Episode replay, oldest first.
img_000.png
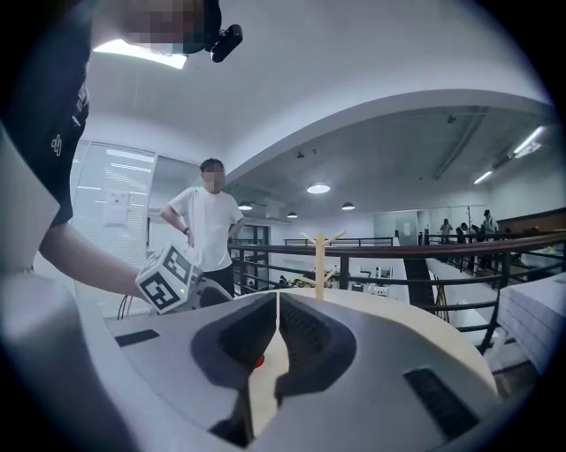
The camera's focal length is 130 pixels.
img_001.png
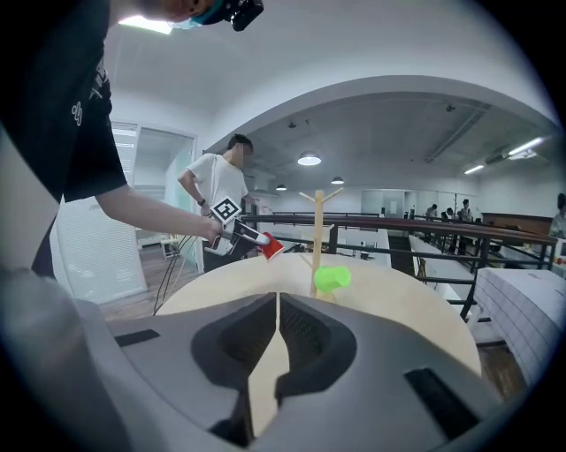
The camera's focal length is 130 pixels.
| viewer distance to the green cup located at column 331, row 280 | 28 cm |
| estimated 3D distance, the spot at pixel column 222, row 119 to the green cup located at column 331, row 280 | 239 cm |
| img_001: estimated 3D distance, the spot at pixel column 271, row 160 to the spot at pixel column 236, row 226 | 521 cm |
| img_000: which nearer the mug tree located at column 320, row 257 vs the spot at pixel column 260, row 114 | the mug tree located at column 320, row 257 |
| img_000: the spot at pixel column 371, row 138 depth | 236 cm |
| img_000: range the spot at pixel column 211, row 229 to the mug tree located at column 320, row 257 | 94 cm |
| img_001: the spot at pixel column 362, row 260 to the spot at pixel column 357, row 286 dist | 30 cm |
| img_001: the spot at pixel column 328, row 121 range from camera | 258 cm |
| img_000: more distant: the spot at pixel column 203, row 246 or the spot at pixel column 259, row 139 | the spot at pixel column 259, row 139 |
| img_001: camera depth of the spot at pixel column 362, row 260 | 69 cm |
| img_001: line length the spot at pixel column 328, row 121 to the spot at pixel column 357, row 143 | 146 cm |
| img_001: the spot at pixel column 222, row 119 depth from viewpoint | 159 cm |
